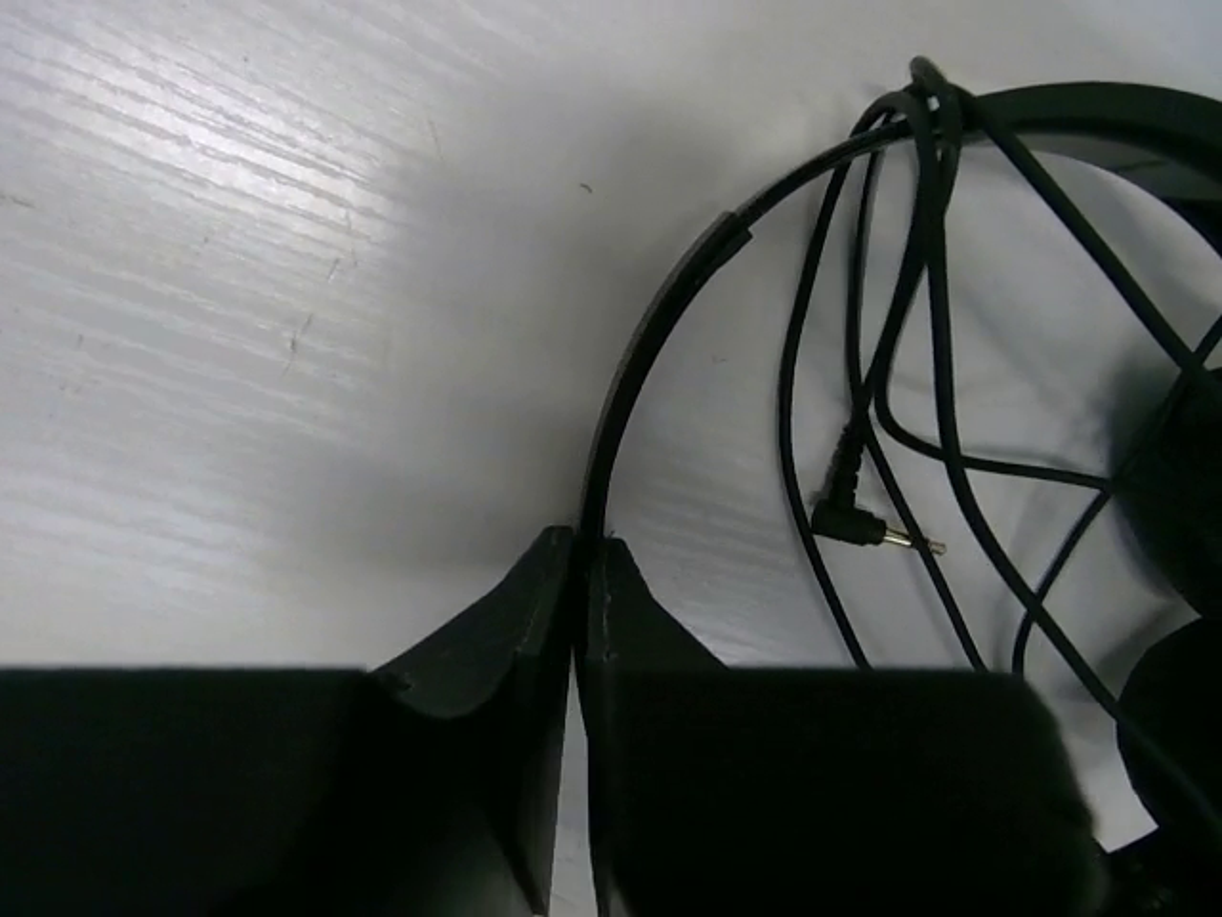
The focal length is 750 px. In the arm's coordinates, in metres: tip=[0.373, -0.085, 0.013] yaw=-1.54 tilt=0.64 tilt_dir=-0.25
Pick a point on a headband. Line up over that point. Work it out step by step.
Headband: at (661, 318)
Spot straight below the gripper: (580, 549)
Gap right in the image ≈ 0.013 m
Gap up in the image ≈ 0.046 m
Image right, in the arm's axes = (cos(yaw), sin(yaw)) = (cos(-1.54), sin(-1.54)) = (0.031, -1.000)
Image up, in the arm's axes = (-sin(yaw), cos(yaw)) = (1.000, 0.031)
Move = gap right · image right + gap up · image up = 0.013 · (0.031, -1.000) + 0.046 · (1.000, 0.031) = (0.046, -0.012) m
New position = tip + move = (0.373, -0.085) + (0.046, -0.012) = (0.419, -0.097) m
Distance to move = √(0.046² + (-0.012)²) = 0.048 m
Lined up before the move (within 0.02 m)? 0.048 ≥ 0.02, so no
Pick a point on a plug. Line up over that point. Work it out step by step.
Plug: at (854, 520)
Spot straight below the gripper: (580, 549)
Gap right in the image ≈ 0.055 m
Gap up in the image ≈ 0.004 m
Image right, in the arm's axes = (cos(yaw), sin(yaw)) = (cos(-1.54), sin(-1.54)) = (0.031, -1.000)
Image up, in the arm's axes = (-sin(yaw), cos(yaw)) = (1.000, 0.031)
Move = gap right · image right + gap up · image up = 0.055 · (0.031, -1.000) + 0.004 · (1.000, 0.031) = (0.006, -0.055) m
New position = tip + move = (0.373, -0.085) + (0.006, -0.055) = (0.379, -0.140) m
Distance to move = √(0.006² + (-0.055)²) = 0.055 m
Lined up before the move (within 0.02 m)? 0.055 ≥ 0.02, so no
